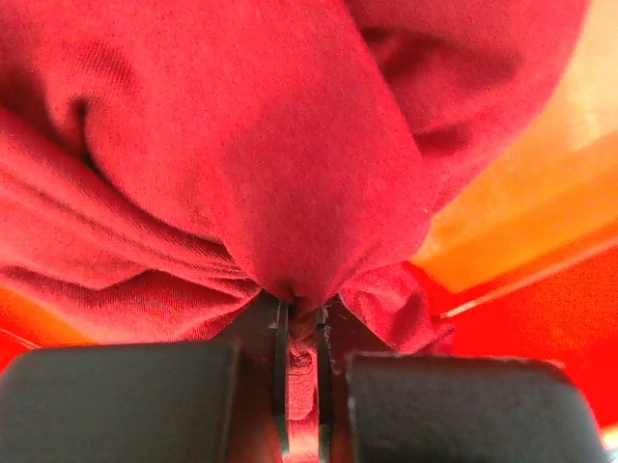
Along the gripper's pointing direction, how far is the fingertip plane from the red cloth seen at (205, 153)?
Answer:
0.3 in
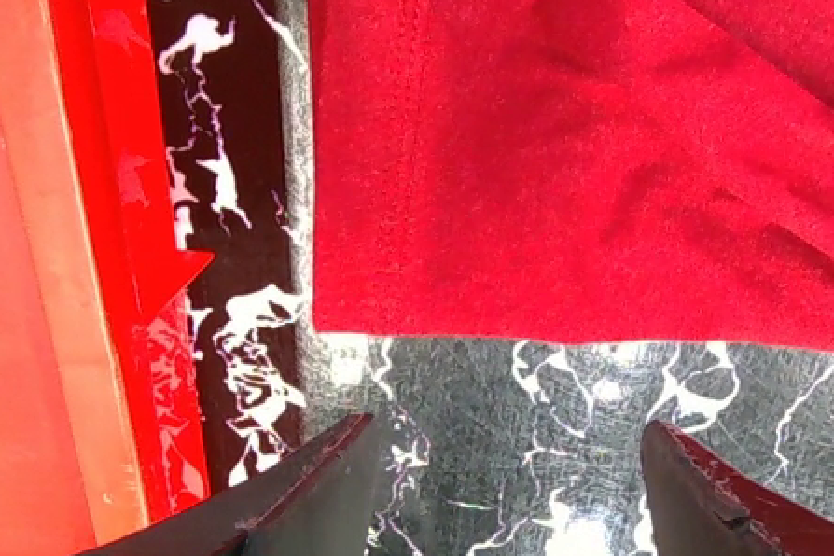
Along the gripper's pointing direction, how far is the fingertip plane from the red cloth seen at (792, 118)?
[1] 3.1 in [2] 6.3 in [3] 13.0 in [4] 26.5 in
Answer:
1
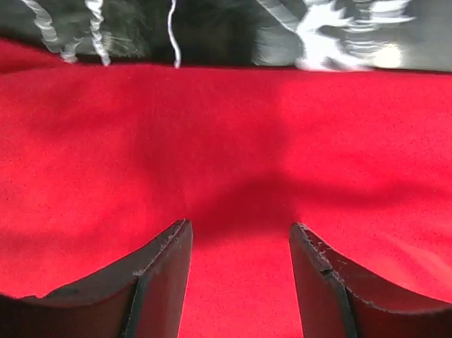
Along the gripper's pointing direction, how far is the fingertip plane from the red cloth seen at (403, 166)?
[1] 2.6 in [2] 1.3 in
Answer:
2
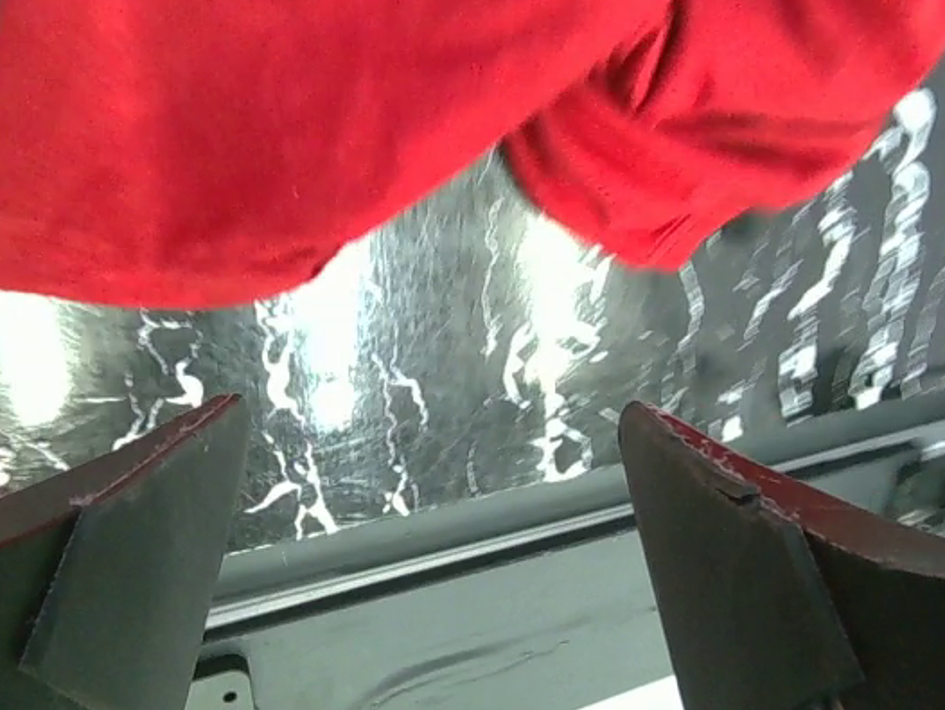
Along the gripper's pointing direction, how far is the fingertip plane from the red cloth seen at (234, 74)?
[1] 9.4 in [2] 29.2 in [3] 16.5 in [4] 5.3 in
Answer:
4
